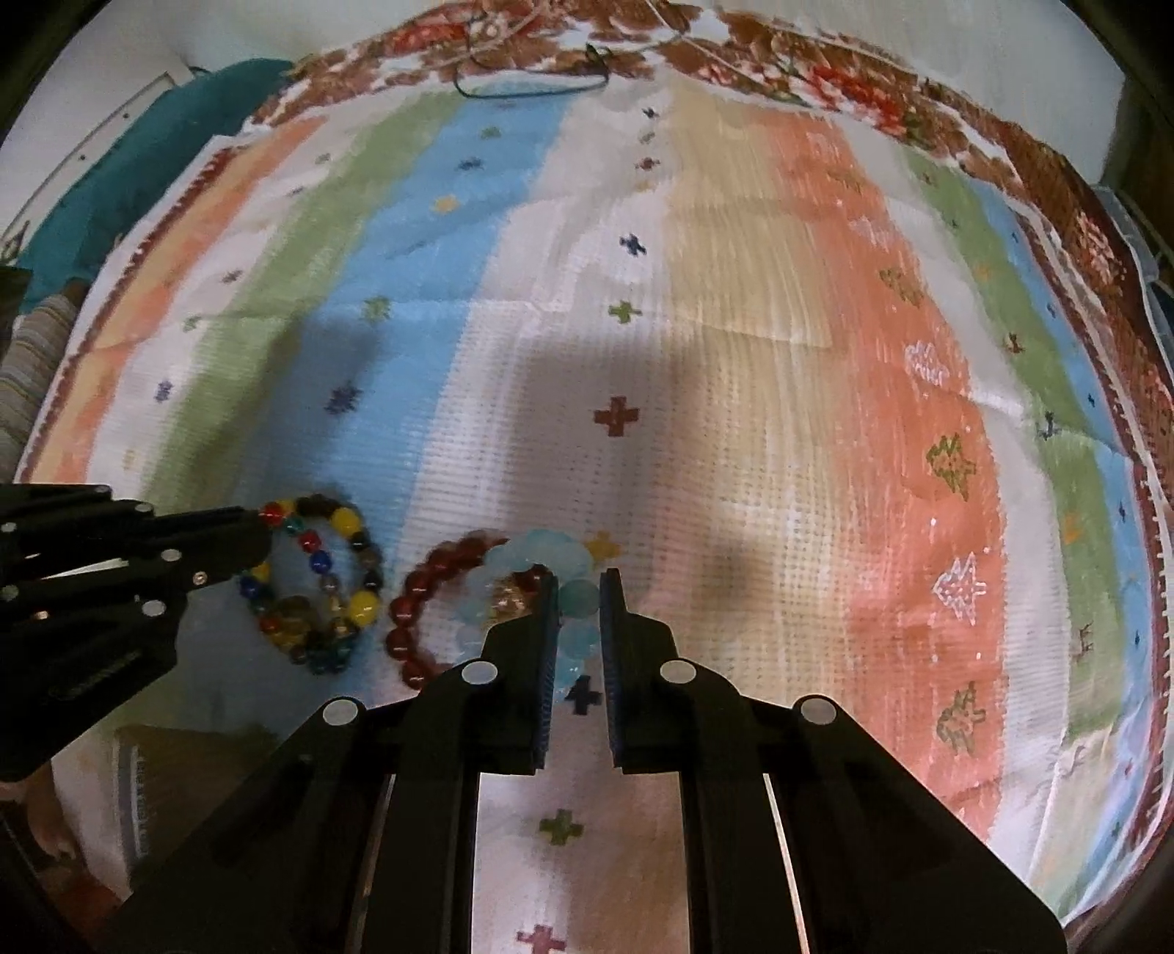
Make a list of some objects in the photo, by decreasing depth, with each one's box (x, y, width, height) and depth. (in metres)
red bead bracelet: [384, 534, 164, 157], 0.174 m
multicolored bead bracelet: [238, 494, 146, 180], 0.161 m

